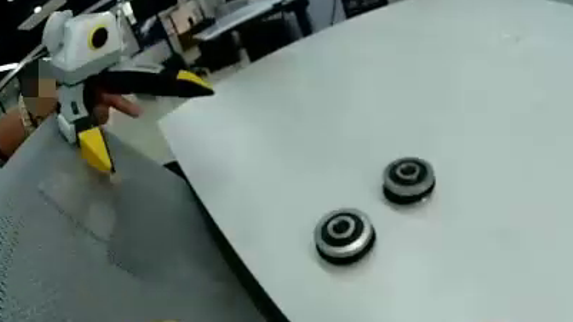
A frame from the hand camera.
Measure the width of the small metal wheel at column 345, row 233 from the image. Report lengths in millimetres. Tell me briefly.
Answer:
The estimated width of the small metal wheel at column 345, row 233 is 44 mm.
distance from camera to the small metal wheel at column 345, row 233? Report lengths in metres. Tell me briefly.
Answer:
The small metal wheel at column 345, row 233 is at a depth of 0.211 m.
